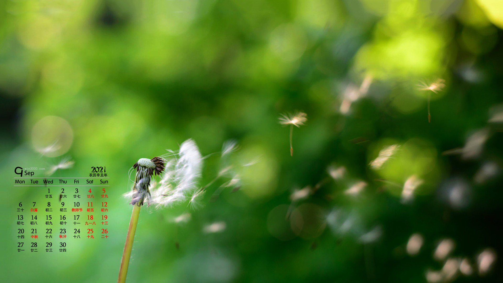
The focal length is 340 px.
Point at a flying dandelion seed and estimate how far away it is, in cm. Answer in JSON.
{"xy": [433, 89], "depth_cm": 10.6}
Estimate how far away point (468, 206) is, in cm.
11.2
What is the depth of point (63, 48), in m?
0.118
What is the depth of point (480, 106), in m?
0.112
